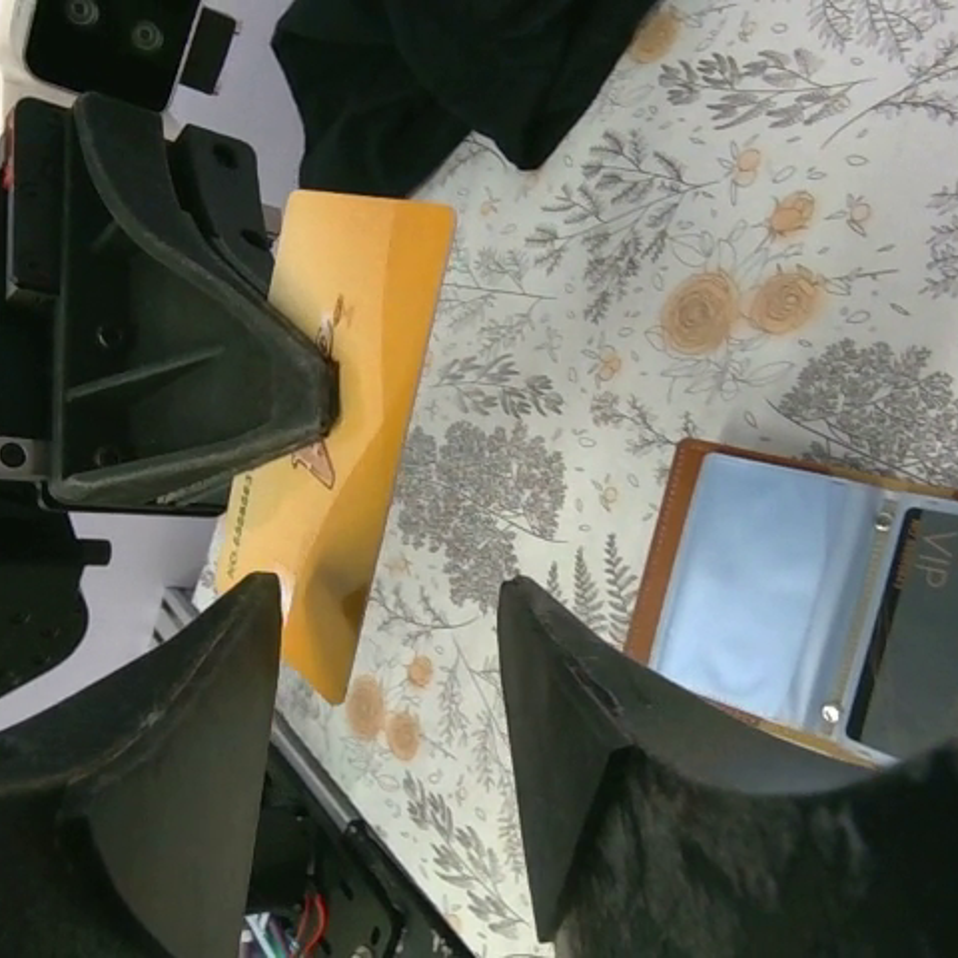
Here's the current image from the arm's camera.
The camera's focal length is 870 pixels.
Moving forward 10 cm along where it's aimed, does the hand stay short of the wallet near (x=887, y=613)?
nope
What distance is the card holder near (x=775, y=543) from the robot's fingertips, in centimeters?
23.0 cm
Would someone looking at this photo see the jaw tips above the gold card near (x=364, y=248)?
nope
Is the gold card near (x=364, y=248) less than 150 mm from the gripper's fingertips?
yep
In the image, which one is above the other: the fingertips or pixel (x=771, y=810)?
the fingertips
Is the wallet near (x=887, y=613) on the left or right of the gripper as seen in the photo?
right
